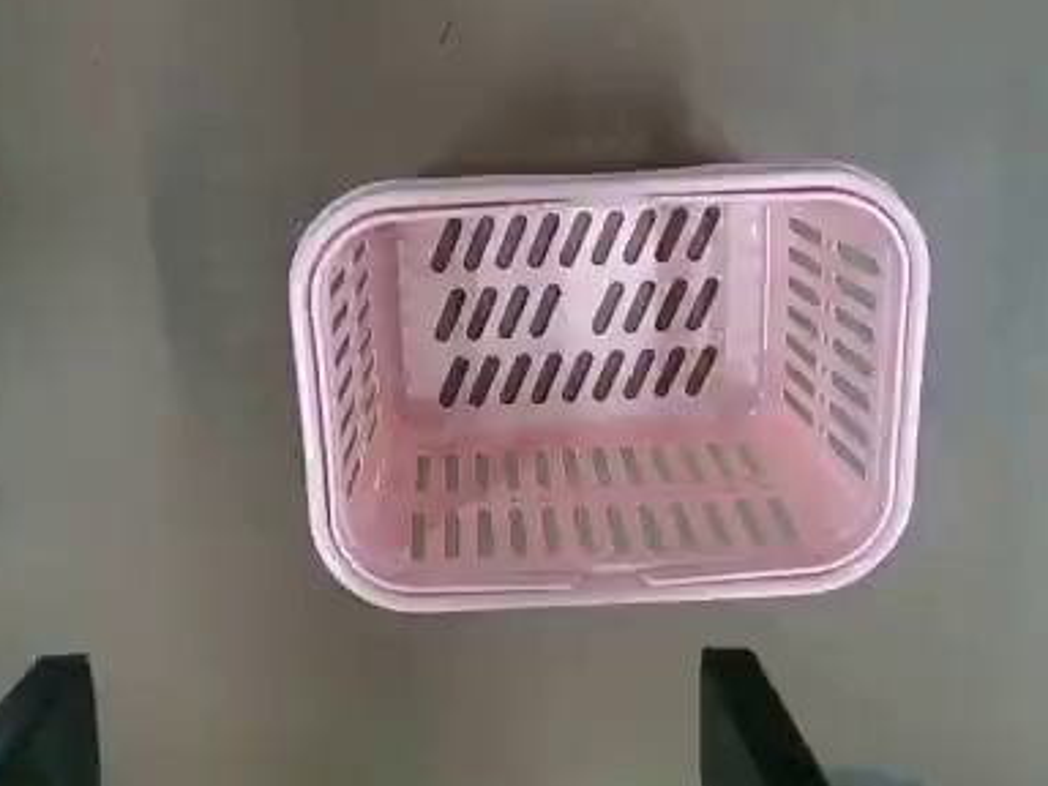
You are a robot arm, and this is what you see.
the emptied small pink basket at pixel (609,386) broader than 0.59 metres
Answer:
nope
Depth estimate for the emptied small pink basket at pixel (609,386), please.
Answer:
62.2 centimetres
